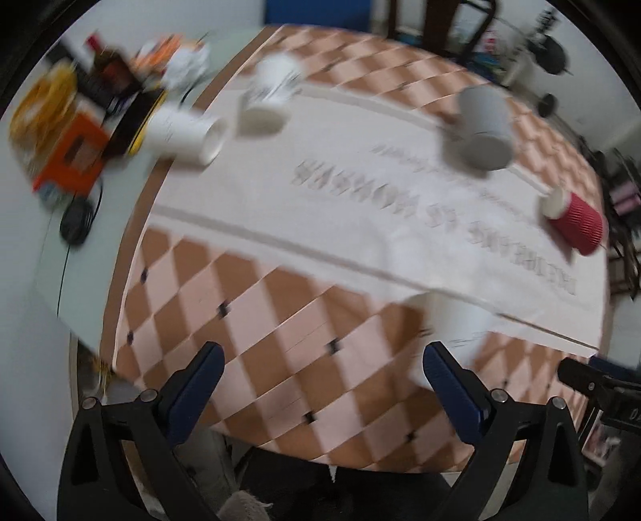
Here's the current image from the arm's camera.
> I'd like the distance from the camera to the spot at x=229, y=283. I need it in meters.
The depth is 0.241 m.
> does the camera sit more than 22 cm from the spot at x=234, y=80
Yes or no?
Yes
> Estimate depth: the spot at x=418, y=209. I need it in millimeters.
I'd estimate 255 mm.
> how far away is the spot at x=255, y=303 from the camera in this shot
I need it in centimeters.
Approximately 23.8 cm.
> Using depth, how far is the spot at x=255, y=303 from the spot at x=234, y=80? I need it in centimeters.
Around 34.5 cm.
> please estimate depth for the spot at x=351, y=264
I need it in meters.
0.246 m, roughly.
